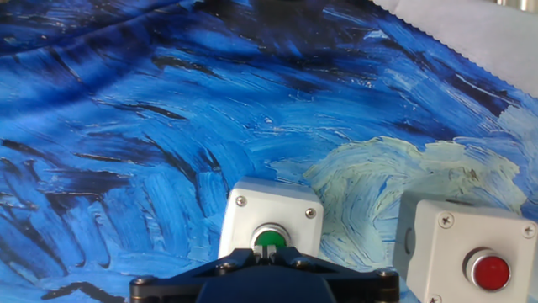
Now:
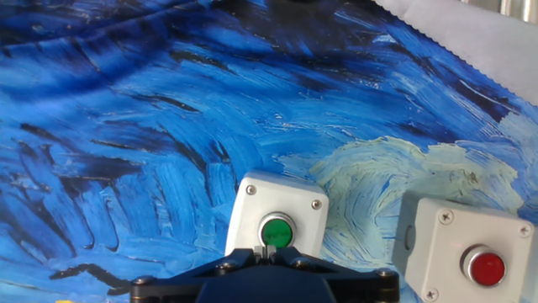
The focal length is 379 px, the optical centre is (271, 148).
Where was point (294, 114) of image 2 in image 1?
[285, 118]
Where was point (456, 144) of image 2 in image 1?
[455, 141]
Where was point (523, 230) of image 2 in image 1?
[527, 230]
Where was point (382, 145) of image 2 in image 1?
[377, 145]
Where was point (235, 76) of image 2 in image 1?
[221, 80]
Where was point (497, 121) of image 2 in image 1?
[496, 115]
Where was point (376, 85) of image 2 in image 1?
[368, 83]
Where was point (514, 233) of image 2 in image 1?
[517, 234]
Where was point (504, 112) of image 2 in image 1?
[504, 105]
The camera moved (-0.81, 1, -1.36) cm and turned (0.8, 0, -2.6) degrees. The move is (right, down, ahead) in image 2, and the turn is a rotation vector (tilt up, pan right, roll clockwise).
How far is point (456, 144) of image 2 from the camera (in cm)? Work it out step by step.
In image 1: (455, 141)
Lens distortion: small
Without the rotation = (455, 141) rotated by (-0.8, 0, 2.6) degrees = (455, 155)
Disparity in y = 155 - 144 = 11 px
Pixels from centre = 155 - 148 = 7 px
Depth = (focal length × move down - pixels from centre × move ahead) / disparity = (379 × 1 - 7 × (-1.36)) / 11 = (379 - (-9.52)) / 11 = 388.52 / 11 = 35.3 cm
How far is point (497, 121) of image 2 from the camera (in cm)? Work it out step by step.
In image 1: (496, 115)
Lens distortion: small
Without the rotation = (496, 115) rotated by (-0.8, 0, 2.6) degrees = (497, 131)
Disparity in y = 131 - 121 = 10 px
Pixels from centre = 131 - 148 = -17 px
Depth = (focal length × move down - pixels from centre × move ahead) / disparity = (379 × 1 - (-17) × (-1.36)) / 10 = (379 - 23.12) / 10 = 355.88 / 10 = 35.6 cm
